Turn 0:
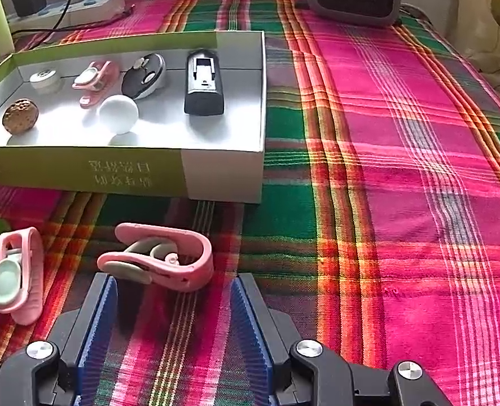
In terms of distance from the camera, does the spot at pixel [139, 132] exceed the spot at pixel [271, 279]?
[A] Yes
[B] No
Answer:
[A]
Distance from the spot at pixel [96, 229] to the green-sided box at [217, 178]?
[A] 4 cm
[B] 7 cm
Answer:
[B]
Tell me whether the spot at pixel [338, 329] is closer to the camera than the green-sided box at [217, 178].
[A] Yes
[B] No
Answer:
[A]
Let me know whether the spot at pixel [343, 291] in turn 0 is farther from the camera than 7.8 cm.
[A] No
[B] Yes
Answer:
[B]
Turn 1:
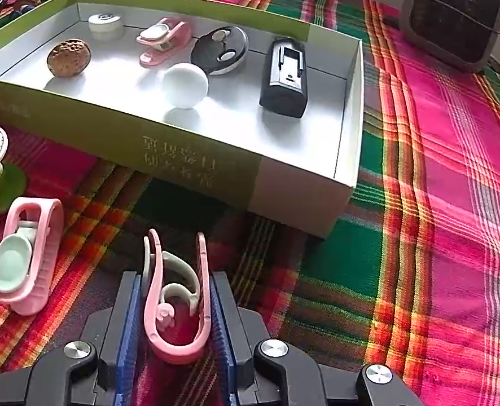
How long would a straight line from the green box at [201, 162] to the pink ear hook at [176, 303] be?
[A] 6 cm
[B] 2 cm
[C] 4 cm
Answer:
[A]
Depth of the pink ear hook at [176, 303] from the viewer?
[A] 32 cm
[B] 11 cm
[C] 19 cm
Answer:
[B]
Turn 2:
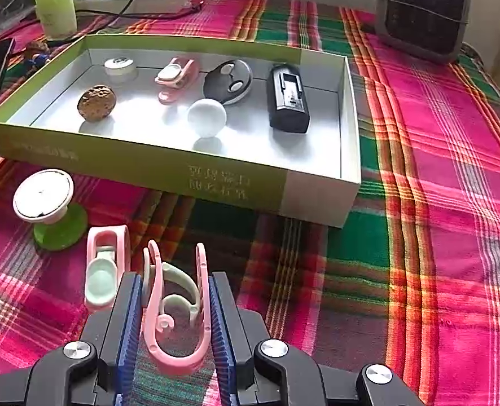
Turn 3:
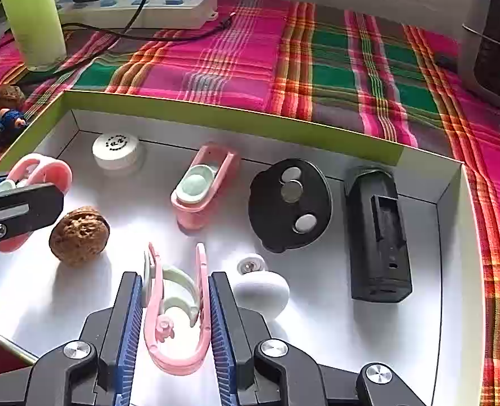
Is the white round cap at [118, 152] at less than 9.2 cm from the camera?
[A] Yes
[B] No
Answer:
[B]
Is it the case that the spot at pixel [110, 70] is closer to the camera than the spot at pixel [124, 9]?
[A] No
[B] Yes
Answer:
[B]
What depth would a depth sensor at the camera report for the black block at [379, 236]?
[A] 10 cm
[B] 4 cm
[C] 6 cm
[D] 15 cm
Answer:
[D]
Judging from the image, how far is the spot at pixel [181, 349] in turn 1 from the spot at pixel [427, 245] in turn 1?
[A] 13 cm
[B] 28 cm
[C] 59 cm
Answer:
[A]
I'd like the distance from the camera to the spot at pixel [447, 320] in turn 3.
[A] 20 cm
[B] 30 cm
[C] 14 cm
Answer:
[C]
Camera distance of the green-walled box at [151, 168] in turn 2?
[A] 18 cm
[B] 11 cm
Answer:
[A]
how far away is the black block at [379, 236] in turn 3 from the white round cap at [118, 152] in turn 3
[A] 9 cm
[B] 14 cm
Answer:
[B]
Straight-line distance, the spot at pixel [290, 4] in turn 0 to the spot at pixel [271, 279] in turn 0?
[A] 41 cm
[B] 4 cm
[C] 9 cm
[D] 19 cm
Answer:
[A]
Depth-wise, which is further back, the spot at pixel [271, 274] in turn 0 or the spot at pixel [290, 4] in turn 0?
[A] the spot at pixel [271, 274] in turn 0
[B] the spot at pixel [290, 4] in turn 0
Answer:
[B]
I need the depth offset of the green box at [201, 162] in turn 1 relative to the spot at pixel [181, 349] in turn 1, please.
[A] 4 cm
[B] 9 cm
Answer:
[A]
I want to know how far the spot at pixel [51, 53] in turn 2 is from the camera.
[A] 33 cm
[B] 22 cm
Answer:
[A]
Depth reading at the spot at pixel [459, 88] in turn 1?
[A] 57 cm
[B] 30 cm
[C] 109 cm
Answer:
[B]
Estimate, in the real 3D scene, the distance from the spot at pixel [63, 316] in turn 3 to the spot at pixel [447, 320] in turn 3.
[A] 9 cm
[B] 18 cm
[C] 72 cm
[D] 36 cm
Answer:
[B]
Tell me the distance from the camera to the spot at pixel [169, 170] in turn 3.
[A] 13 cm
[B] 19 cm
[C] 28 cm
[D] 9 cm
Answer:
[B]
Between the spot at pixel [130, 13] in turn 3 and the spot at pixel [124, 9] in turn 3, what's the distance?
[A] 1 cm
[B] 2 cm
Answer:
[A]
